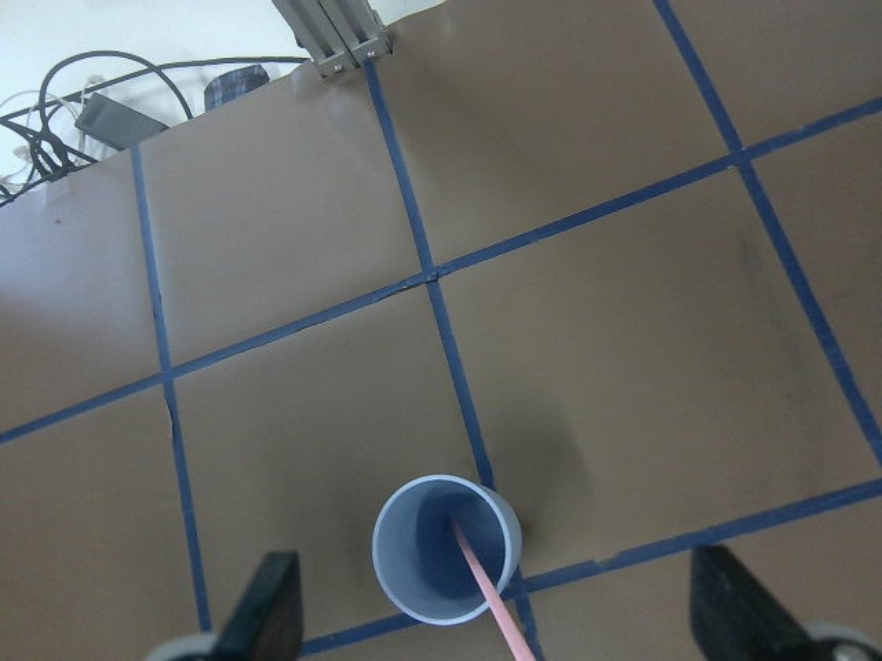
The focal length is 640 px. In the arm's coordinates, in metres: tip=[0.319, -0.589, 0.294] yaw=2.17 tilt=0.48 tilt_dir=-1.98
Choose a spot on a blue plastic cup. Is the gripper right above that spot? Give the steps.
Blue plastic cup: at (421, 568)
Going straight down, the gripper lands at: (582, 542)
Gap right in the picture ~ -0.098 m
Gap up in the picture ~ -0.013 m
Picture right, in the arm's axes = (cos(yaw), sin(yaw)) = (cos(2.17), sin(2.17)) = (-0.564, 0.826)
Picture up, in the arm's axes = (-sin(yaw), cos(yaw)) = (-0.826, -0.564)
Move = gap right * picture right + gap up * picture up = -0.098 * (-0.564, 0.826) + (-0.013) * (-0.826, -0.564) = (0.066, -0.074) m
Goal = tip + move = (0.319, -0.589) + (0.066, -0.074) = (0.385, -0.663) m
Distance to move = sqrt(0.066**2 + (-0.074)**2) = 0.099 m
Lined up (within 0.02 m)? 0.099 >= 0.02, so no
